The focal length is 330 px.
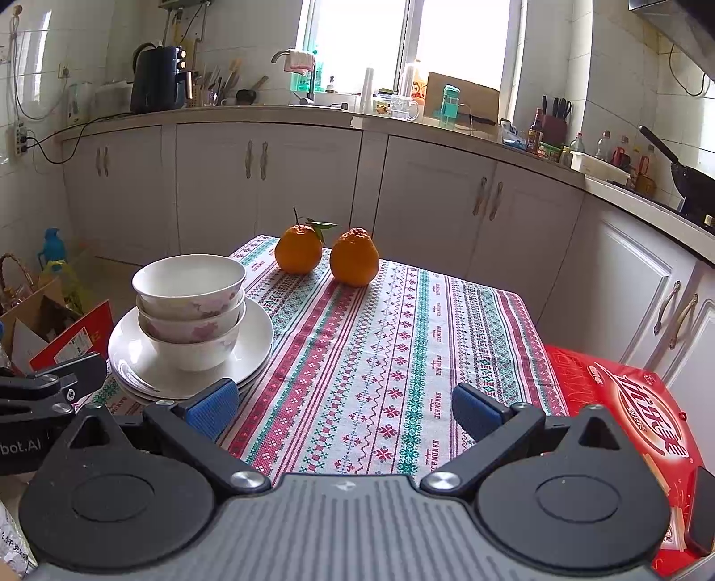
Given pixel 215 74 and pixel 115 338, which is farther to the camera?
pixel 215 74

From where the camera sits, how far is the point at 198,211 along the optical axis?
1251 millimetres

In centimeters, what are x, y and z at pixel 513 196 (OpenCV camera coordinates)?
(59.6, -39.3, 103.2)

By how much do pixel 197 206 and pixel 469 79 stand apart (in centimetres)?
143.3

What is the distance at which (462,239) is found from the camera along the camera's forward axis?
3.778ft

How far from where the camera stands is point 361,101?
132.7 cm

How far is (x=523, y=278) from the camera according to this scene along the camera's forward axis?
3.865 feet

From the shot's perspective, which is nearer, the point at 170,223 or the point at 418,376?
the point at 418,376

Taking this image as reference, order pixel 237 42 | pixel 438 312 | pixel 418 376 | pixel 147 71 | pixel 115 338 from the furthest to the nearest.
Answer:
1. pixel 237 42
2. pixel 147 71
3. pixel 438 312
4. pixel 418 376
5. pixel 115 338

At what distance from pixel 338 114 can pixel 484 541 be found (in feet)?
3.79

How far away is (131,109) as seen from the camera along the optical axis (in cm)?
103.9

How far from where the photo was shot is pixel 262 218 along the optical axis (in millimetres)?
1231

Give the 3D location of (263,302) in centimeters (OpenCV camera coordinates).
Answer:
(-12.0, -0.7, 47.7)

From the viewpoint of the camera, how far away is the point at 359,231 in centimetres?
52.2

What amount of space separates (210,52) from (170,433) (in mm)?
1953

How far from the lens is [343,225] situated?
3.944ft

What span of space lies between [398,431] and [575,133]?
1.52 metres
